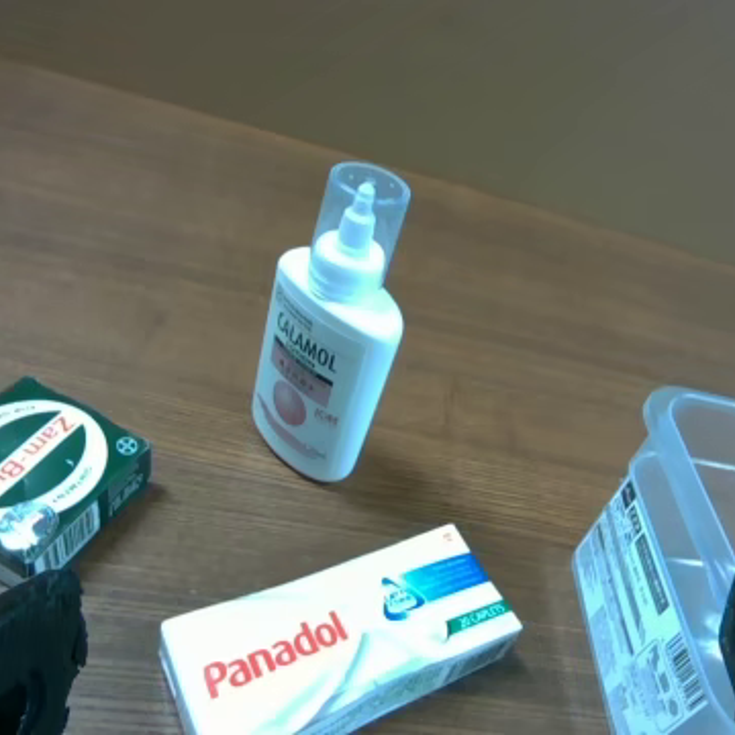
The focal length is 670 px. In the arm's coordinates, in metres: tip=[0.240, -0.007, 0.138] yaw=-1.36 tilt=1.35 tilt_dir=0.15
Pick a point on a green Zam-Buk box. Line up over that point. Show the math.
Green Zam-Buk box: at (13, 488)
Where the gripper would land: below the image
Offset right in the image ~ -0.108 m
Offset up in the image ~ 0.099 m
Image right, in the arm's axes = (cos(yaw), sin(yaw)) = (cos(-1.36), sin(-1.36)) = (0.209, -0.978)
Image up, in the arm's axes = (-sin(yaw), cos(yaw)) = (0.978, 0.209)
Move = offset right * image right + offset up * image up = -0.108 * (0.209, -0.978) + 0.099 * (0.978, 0.209) = (0.074, 0.126) m
Target = tip + move = (0.240, -0.007) + (0.074, 0.126) = (0.314, 0.119) m
Distance to move = sqrt(0.074**2 + 0.126**2) = 0.146 m
Already lined up (within 0.02 m)? 0.146 >= 0.02, so no
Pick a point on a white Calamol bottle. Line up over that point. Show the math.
White Calamol bottle: at (331, 339)
Where the gripper would land: below the image
Offset right in the image ~ -0.011 m
Offset up in the image ~ 0.151 m
Image right, in the arm's axes = (cos(yaw), sin(yaw)) = (cos(-1.36), sin(-1.36)) = (0.209, -0.978)
Image up, in the arm's axes = (-sin(yaw), cos(yaw)) = (0.978, 0.209)
Move = offset right * image right + offset up * image up = -0.011 * (0.209, -0.978) + 0.151 * (0.978, 0.209) = (0.145, 0.042) m
Target = tip + move = (0.240, -0.007) + (0.145, 0.042) = (0.385, 0.035) m
Distance to move = sqrt(0.145**2 + 0.042**2) = 0.151 m
Already lined up (within 0.02 m)? 0.151 >= 0.02, so no
